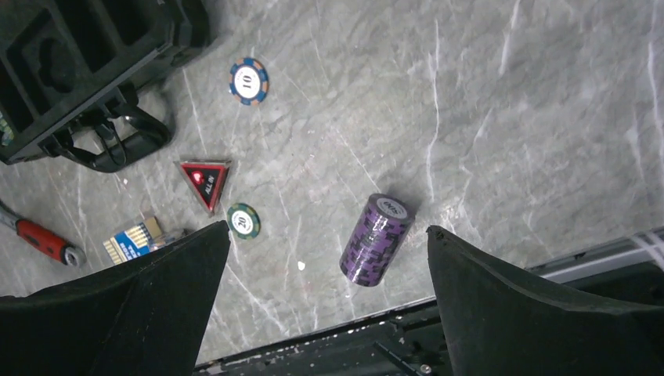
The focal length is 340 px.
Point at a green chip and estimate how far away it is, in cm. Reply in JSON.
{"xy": [243, 217], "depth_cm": 35.0}
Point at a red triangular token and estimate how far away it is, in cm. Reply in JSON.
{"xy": [203, 172], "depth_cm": 34.4}
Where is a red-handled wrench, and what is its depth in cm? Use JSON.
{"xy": [45, 240], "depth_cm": 49.6}
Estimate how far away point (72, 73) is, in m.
0.33
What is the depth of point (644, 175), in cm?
21.5
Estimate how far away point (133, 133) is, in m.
0.35
